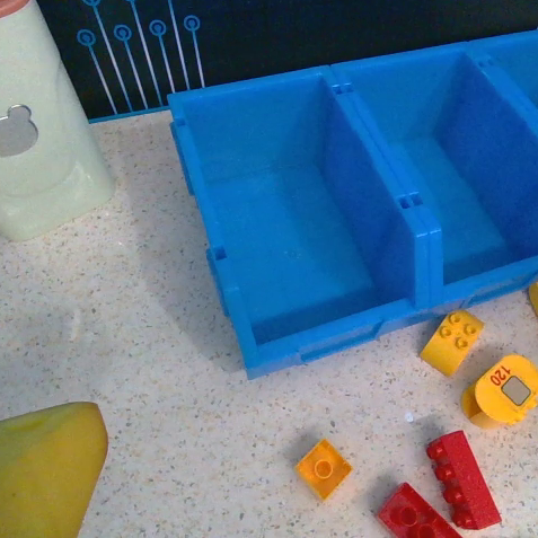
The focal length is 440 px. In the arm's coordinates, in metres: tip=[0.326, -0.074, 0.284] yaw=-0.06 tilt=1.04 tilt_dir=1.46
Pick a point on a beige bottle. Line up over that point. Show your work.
Beige bottle: at (29, 168)
Going straight down, the gripper lands at: (290, 509)
Offset right in the picture ≈ -0.232 m
Offset up in the picture ≈ 0.245 m
Picture right, in the arm's axes = (cos(yaw), sin(yaw)) = (cos(-0.06), sin(-0.06)) = (0.998, -0.060)
Picture up, in the arm's axes = (-sin(yaw), cos(yaw)) = (0.060, 0.998)
Move = offset right * picture right + offset up * picture up = -0.232 * (0.998, -0.060) + 0.245 * (0.060, 0.998) = (-0.217, 0.258) m
Target = tip + move = (0.326, -0.074) + (-0.217, 0.258) = (0.109, 0.184) m
Length of the move = sqrt((-0.217)^2 + 0.258^2) = 0.337 m
Lined up before moving (within 0.02 m)? 0.337 >= 0.02, so no
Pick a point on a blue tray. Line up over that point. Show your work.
Blue tray: at (380, 194)
Going straight down, the gripper lands at: (290, 509)
Offset right in the picture ≈ 0.062 m
Offset up in the picture ≈ 0.220 m
Picture right, in the arm's axes = (cos(yaw), sin(yaw)) = (cos(-0.06), sin(-0.06)) = (0.998, -0.060)
Picture up, in the arm's axes = (-sin(yaw), cos(yaw)) = (0.060, 0.998)
Move = offset right * picture right + offset up * picture up = 0.062 * (0.998, -0.060) + 0.220 * (0.060, 0.998) = (0.075, 0.216) m
Target = tip + move = (0.326, -0.074) + (0.075, 0.216) = (0.401, 0.142) m
Length of the move = sqrt(0.075^2 + 0.216^2) = 0.229 m
Lined up before moving (within 0.02 m)? 0.229 >= 0.02, so no
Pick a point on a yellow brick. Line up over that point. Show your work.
Yellow brick: at (456, 335)
Going straight down, the gripper lands at: (290, 509)
Offset right in the picture ≈ 0.138 m
Offset up in the picture ≈ 0.135 m
Picture right, in the arm's axes = (cos(yaw), sin(yaw)) = (cos(-0.06), sin(-0.06)) = (0.998, -0.060)
Picture up, in the arm's axes = (-sin(yaw), cos(yaw)) = (0.060, 0.998)
Move = offset right * picture right + offset up * picture up = 0.138 * (0.998, -0.060) + 0.135 * (0.060, 0.998) = (0.146, 0.126) m
Target = tip + move = (0.326, -0.074) + (0.146, 0.126) = (0.472, 0.052) m
Length of the move = sqrt(0.146^2 + 0.126^2) = 0.193 m
Lined up before moving (within 0.02 m)? 0.193 >= 0.02, so no
